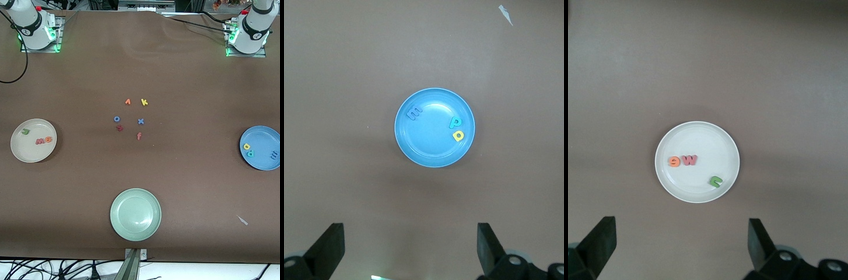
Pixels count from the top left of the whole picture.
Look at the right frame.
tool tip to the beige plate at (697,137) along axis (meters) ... 0.378
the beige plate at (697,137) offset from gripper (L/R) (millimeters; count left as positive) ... -12
